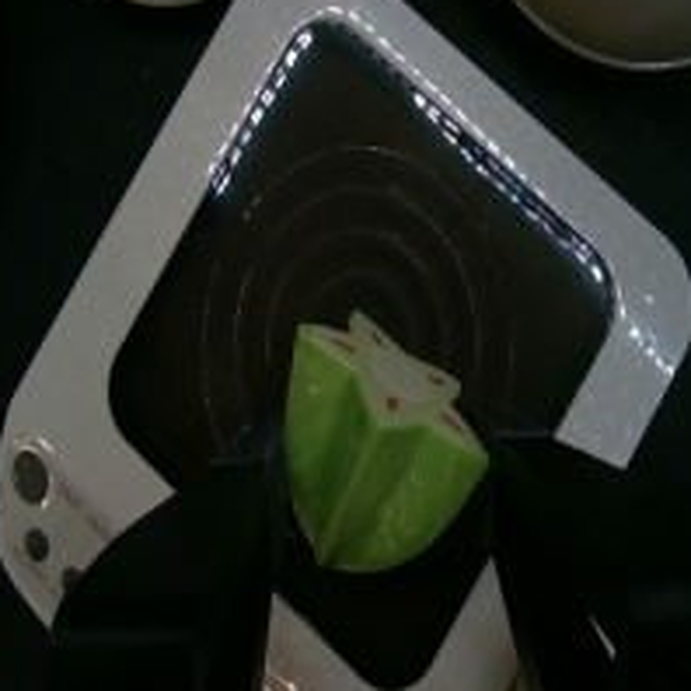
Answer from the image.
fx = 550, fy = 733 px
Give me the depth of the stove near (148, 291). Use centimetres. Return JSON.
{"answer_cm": 15.3}
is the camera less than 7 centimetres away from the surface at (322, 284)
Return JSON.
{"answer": false}
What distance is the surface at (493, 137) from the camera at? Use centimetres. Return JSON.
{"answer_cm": 15.2}
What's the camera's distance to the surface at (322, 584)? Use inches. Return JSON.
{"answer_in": 5.7}
